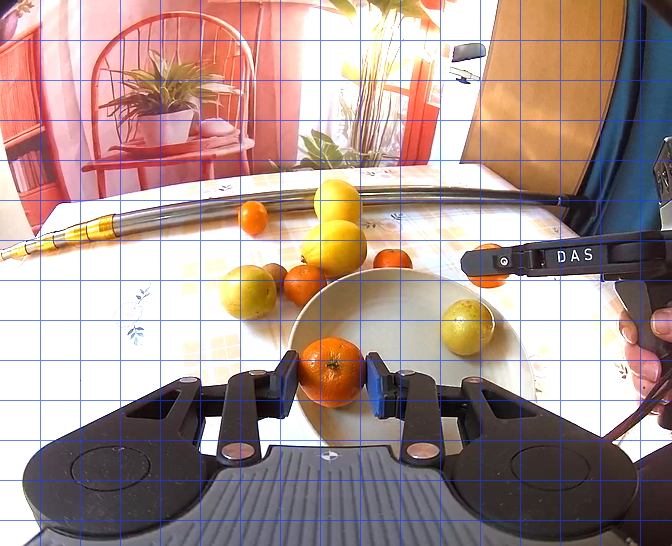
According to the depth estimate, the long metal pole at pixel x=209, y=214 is 35.4 centimetres from the camera.
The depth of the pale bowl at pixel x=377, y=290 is 28.4 centimetres.
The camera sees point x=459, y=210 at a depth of 45.0 centimetres.
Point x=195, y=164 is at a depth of 69.5 centimetres.
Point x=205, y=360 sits 22.9 centimetres from the camera.
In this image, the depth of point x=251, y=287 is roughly 23.7 centimetres.
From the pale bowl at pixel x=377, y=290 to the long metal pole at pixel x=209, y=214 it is 22.0 centimetres.
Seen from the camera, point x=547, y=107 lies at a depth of 50.5 centimetres.
